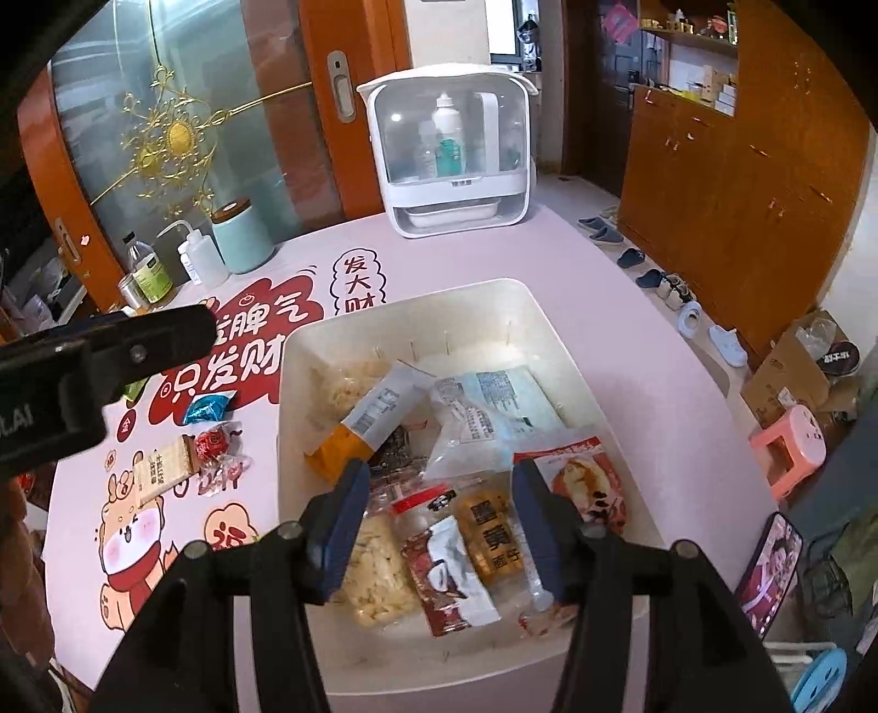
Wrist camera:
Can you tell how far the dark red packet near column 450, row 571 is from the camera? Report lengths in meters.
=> I'd estimate 0.196 m.
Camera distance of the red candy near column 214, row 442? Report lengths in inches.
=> Roughly 12.1 in.
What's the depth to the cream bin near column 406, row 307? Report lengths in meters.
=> It's roughly 0.324 m from the lens.
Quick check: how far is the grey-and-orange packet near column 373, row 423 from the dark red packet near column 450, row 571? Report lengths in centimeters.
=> Around 13.5 cm.
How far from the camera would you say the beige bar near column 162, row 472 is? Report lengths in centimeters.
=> It's 30.0 cm away.
